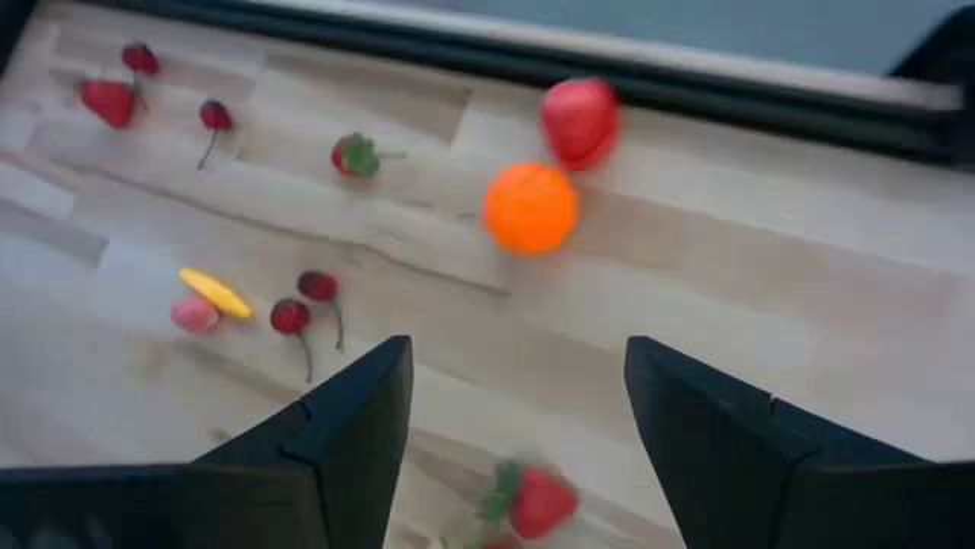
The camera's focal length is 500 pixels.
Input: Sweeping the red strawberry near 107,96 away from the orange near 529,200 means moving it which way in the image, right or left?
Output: left
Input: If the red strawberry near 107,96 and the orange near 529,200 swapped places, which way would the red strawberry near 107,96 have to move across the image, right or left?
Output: right
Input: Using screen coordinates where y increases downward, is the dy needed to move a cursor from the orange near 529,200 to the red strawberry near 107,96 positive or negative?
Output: negative
